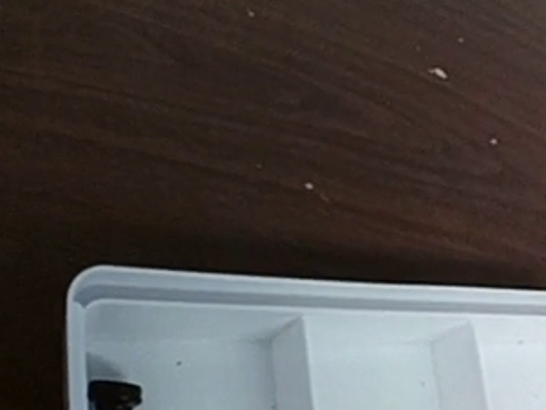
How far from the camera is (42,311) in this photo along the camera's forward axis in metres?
0.215

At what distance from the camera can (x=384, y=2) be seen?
38.4 cm

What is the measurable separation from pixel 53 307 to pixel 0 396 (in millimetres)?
39

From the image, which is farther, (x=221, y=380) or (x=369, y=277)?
(x=369, y=277)

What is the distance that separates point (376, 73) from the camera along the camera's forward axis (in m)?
0.346

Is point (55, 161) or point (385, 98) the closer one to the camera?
point (55, 161)

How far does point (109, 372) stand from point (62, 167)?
0.088 meters

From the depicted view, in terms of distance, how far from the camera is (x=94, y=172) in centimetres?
25.0

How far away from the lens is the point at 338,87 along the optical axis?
1.078ft

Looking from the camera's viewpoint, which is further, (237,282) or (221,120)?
(221,120)

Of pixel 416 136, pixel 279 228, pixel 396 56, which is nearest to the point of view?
pixel 279 228

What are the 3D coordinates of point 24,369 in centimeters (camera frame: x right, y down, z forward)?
(-9.1, 5.6, 20.3)

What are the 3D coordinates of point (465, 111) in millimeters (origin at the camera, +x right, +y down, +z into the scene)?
(118, -61, 365)

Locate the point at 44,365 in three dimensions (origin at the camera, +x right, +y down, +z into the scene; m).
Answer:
(-0.084, 0.056, 0.206)

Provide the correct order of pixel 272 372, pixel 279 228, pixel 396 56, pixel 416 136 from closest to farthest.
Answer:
pixel 272 372 < pixel 279 228 < pixel 416 136 < pixel 396 56

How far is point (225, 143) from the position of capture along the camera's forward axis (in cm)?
28.2

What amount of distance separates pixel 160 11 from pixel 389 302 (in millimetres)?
189

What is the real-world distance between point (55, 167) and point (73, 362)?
0.316 feet

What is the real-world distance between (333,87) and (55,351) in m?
0.199

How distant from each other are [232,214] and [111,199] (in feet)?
0.174

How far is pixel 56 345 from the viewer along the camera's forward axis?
0.212 m

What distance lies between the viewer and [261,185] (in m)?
0.279

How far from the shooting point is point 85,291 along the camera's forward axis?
0.614ft
